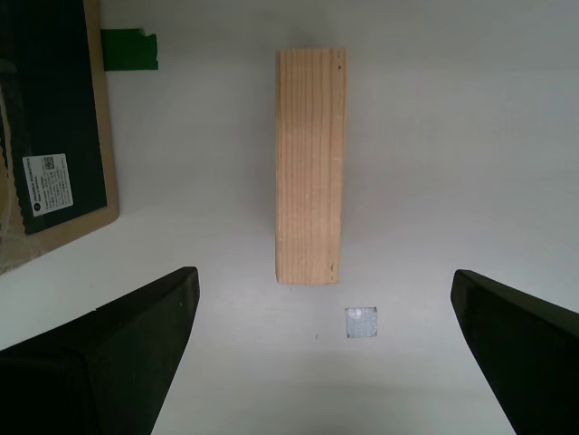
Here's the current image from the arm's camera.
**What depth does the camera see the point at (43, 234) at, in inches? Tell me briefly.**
From where the picture was taken, the point at (43, 234) is about 7.2 inches away.

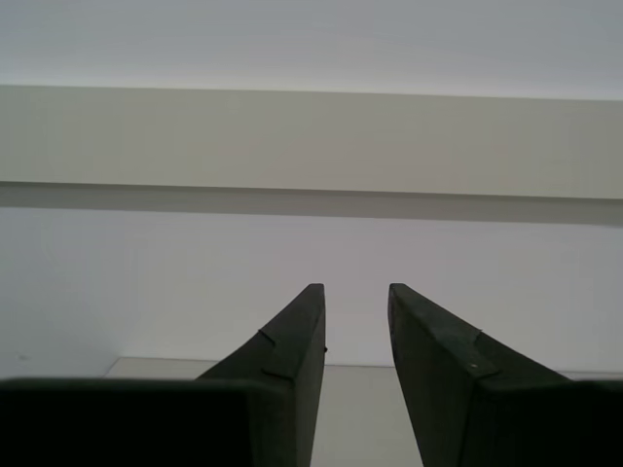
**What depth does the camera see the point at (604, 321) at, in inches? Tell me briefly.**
From where the picture was taken, the point at (604, 321) is about 24.1 inches away.

